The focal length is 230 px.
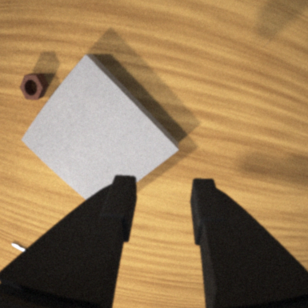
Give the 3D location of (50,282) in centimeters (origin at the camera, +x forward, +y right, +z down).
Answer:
(4.8, -2.7, 3.3)

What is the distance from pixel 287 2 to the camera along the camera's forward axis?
0.313 feet

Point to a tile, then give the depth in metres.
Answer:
[97, 131], 0.134 metres

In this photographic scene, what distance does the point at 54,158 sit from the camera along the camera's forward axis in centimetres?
14.6

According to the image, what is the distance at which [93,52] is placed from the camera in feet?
0.398

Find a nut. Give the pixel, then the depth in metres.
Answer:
[29,88], 0.130 metres

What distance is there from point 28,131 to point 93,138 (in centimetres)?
4.9

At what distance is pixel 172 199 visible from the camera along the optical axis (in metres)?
0.165

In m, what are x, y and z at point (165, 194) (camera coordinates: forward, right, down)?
(0.163, 0.008, 0.030)

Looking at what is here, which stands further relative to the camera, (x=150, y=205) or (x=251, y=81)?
(x=150, y=205)

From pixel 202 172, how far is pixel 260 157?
1.65 inches

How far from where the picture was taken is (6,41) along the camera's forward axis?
0.391 ft

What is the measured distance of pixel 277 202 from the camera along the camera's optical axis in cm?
15.9

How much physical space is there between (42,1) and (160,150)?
121 mm

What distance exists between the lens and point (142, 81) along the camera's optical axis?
0.418ft

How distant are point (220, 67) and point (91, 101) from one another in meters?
0.077

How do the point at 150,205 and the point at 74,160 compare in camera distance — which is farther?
the point at 150,205

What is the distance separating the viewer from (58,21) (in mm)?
113
